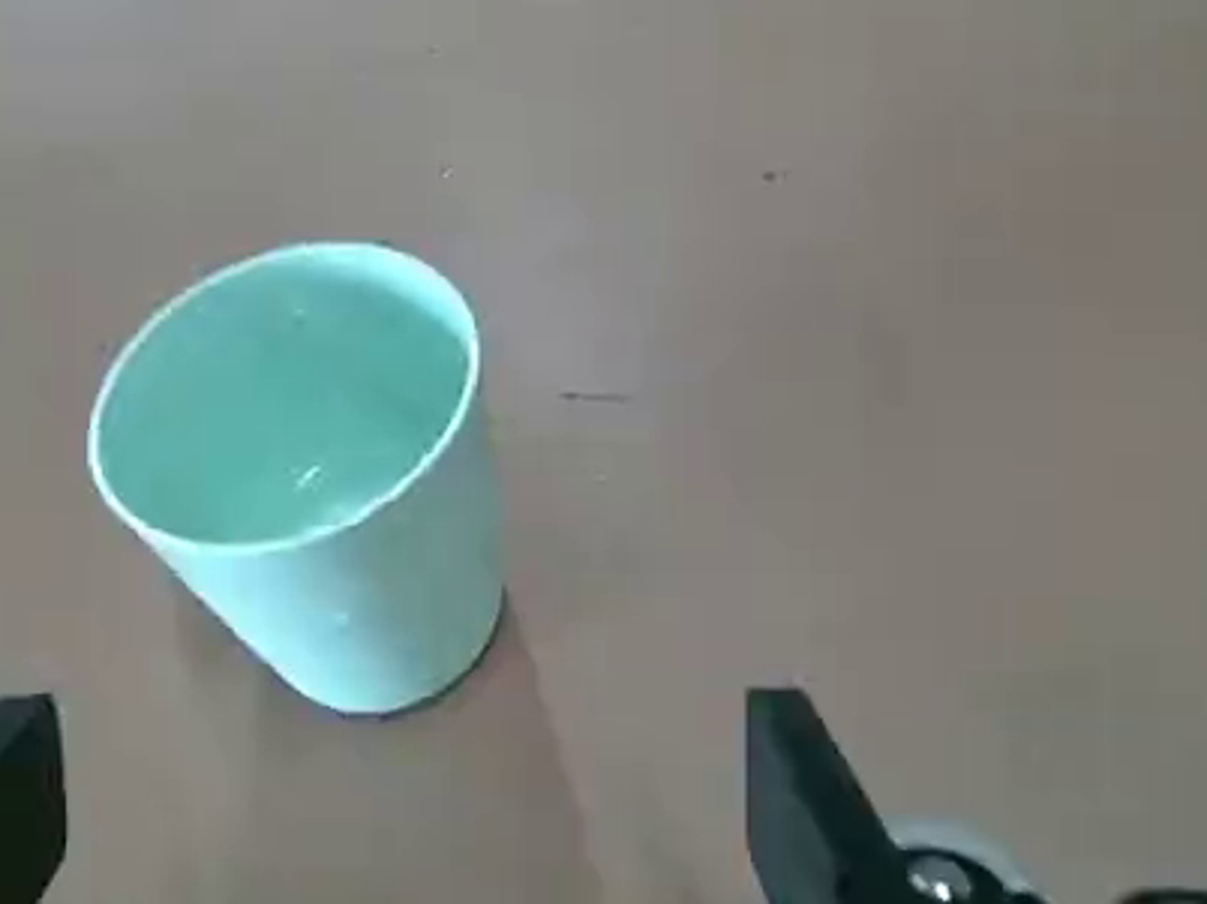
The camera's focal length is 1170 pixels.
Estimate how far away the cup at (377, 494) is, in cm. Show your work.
Real size ≈ 9.8 cm
Opposite edges: (182, 299), (498, 615)
Apparent size = √((498 − 182)² + (615 − 299)²) = 447 px
Depth = focal length × real size / apparent size = 1170 × 9.8 / 447 = 25.7 cm
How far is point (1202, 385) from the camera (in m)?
0.278
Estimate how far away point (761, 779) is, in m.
0.130
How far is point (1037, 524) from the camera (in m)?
0.261
